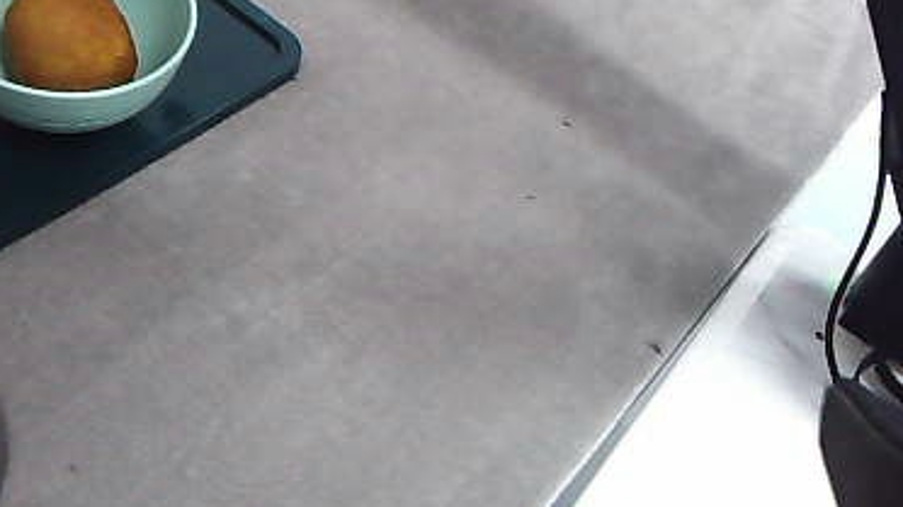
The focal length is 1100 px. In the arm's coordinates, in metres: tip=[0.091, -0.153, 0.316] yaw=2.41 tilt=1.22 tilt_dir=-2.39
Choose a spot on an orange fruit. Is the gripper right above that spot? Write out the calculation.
Orange fruit: at (69, 37)
Where the gripper would land: below the image
Error right in the image ≈ -0.119 m
Error up in the image ≈ 0.360 m
Image right, in the arm's axes = (cos(yaw), sin(yaw)) = (cos(2.41), sin(2.41)) = (-0.744, 0.668)
Image up, in the arm's axes = (-sin(yaw), cos(yaw)) = (-0.668, -0.744)
Move = error right × image right + error up × image up = -0.119 × (-0.744, 0.668) + 0.360 × (-0.668, -0.744) = (-0.152, -0.347) m
Goal = tip + move = (0.091, -0.153) + (-0.152, -0.347) = (-0.061, -0.500) m
Length of the move = √((-0.152)² + (-0.347)²) = 0.379 m
Lined up (within 0.02 m)? 0.379 ≥ 0.02, so no
